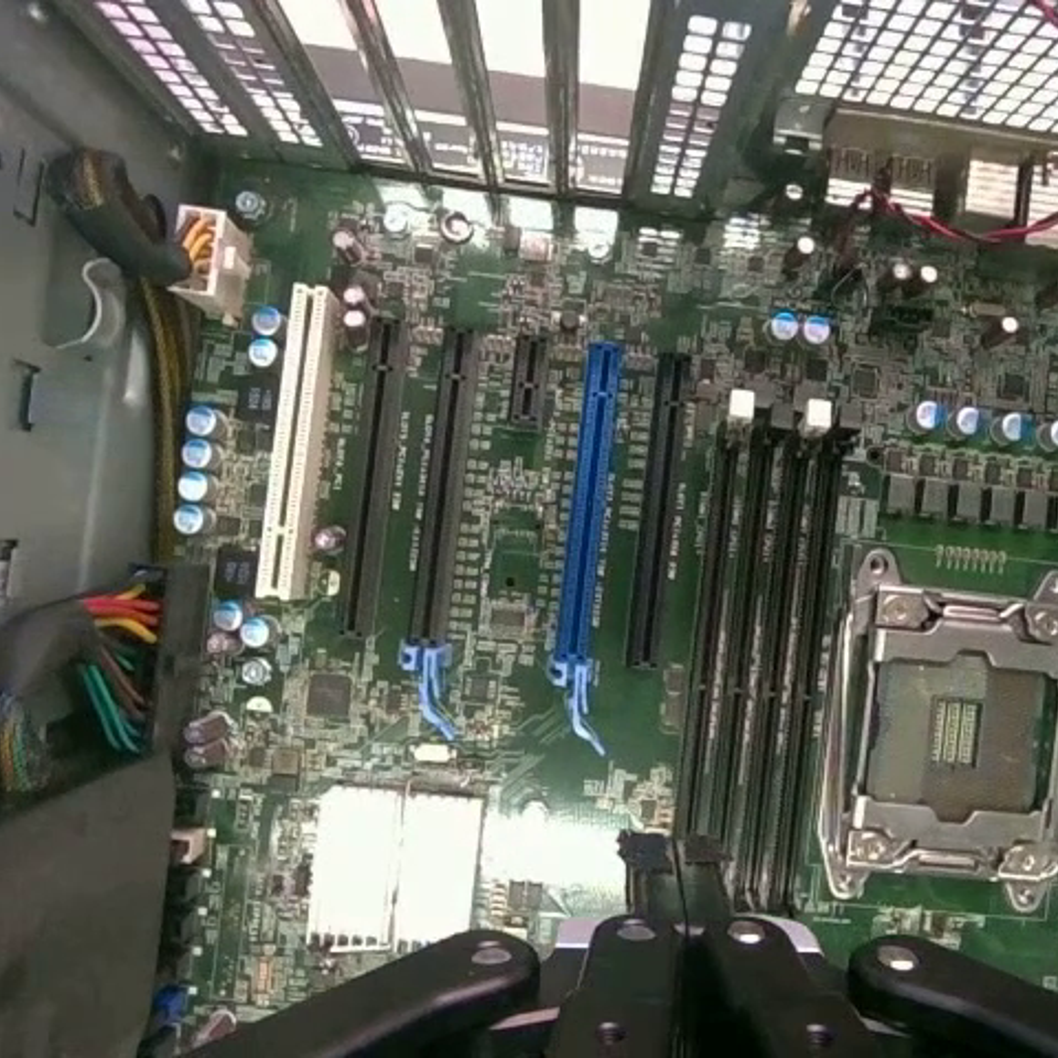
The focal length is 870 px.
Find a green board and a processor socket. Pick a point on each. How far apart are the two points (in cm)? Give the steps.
Green board: pixel (333, 721), depth: about 24.6 cm
Processor socket: pixel (951, 737), depth: about 25.6 cm
Difference in the image plane: about 17.9 cm
Depth difference = 25.6 - 24.6 = 1.0 cm
Distance = sqrt(difference in the image plane^2 + depth difference^2) = sqrt(17.9^2 + 1.0^2) = 17.9 cm
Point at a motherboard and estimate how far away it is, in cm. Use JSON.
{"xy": [578, 508], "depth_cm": 24.9}
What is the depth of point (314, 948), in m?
0.243
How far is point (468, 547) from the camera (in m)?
0.249
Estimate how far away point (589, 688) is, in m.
0.251
